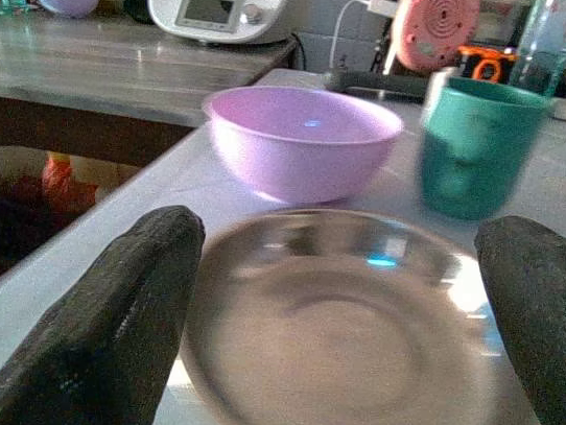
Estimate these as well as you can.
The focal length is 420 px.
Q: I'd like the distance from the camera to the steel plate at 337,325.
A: The steel plate at 337,325 has a depth from the camera of 0.207 metres.
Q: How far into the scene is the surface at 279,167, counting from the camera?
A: The z-distance from the camera to the surface at 279,167 is 0.258 metres.
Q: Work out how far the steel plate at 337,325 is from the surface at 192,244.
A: Taking depth into account, the steel plate at 337,325 and the surface at 192,244 are 0.133 metres apart.
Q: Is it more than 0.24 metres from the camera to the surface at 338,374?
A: no
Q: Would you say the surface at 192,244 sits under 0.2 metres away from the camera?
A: yes
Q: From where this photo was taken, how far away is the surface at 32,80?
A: The estimated depth of the surface at 32,80 from the camera is 0.505 metres.
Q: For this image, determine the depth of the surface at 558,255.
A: The image puts the surface at 558,255 at a depth of 0.074 metres.
